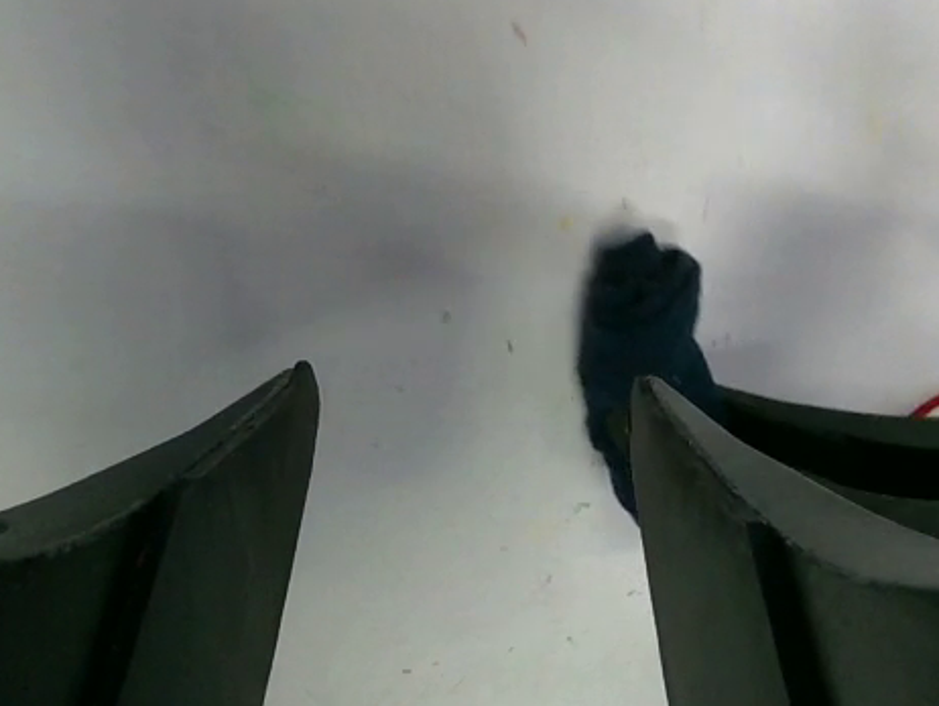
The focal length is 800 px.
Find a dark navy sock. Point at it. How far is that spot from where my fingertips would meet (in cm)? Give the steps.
Where the fingertips would meet: at (473, 391), depth ≈ 14.9 cm
Dark navy sock: at (641, 285), depth ≈ 23.4 cm
Forward = object depth − fingertip depth = 23.4 − 14.9 = 8.5 cm
Right of the fingertips ≈ 4.6 cm
Down from the fingertips ≈ -2.1 cm
Distance = √(forward² + right² + down²) = √(8.5² + 4.6² + (-2.1)²) = 9.9 cm
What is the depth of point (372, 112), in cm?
18.2
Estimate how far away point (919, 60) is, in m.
0.29
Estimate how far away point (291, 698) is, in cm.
23.5
